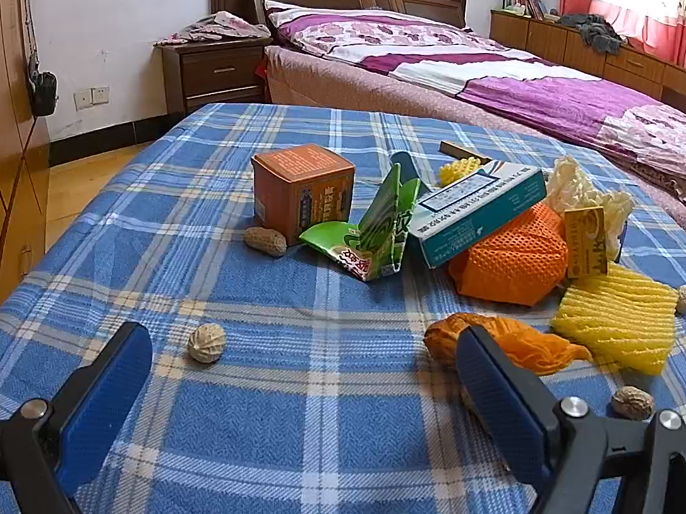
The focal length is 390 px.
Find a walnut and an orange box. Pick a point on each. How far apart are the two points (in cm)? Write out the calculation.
Walnut: pixel (207, 343), depth ≈ 15.8 cm
Orange box: pixel (302, 192), depth ≈ 22.1 cm
Gap in the image plane ≈ 8.0 cm
Depth gap = 22.1 − 15.8 = 6.3 cm
Total distance = √(gap in the image plane² + depth gap²) = √(8.0² + 6.3²) = 10.2 cm
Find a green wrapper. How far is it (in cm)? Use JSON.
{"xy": [374, 236], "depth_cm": 22.3}
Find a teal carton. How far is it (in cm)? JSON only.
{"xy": [475, 211], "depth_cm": 19.5}
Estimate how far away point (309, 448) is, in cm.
12.8
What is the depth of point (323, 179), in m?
0.226
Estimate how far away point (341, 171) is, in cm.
23.1
